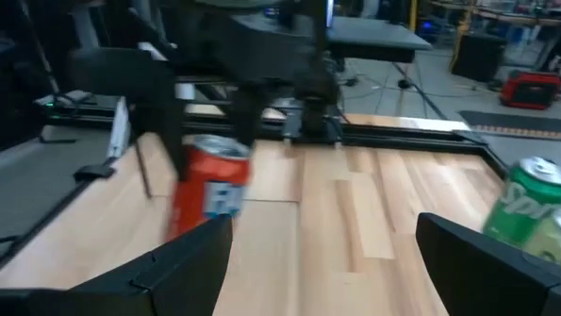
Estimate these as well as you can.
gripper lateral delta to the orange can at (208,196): 3.4 inches to the left
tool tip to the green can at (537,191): 14.4 inches
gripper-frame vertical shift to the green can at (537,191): 3.6 inches down
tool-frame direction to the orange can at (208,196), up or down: down
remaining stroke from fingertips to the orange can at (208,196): 5.4 inches
